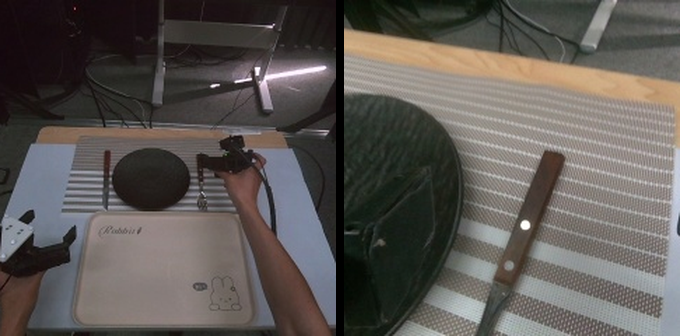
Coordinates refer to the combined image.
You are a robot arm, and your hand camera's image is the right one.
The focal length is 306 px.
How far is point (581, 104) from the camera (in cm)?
26.8
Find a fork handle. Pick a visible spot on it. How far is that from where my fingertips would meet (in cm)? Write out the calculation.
Where the fingertips would meet: pixel (549, 185), depth ≈ 11.2 cm
Fork handle: pixel (528, 216), depth ≈ 19.7 cm
Forward = object depth - fingertip depth = 19.7 - 11.2 = 8.5 cm
Right of the fingertips ≈ -0.7 cm
Down from the fingertips ≈ 2.5 cm
Distance = sqrt(forward^2 + right^2 + down^2) = sqrt(8.5^2 + (-0.7)^2 + 2.5^2) = 8.9 cm
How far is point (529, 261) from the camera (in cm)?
18.9
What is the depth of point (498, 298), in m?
0.17
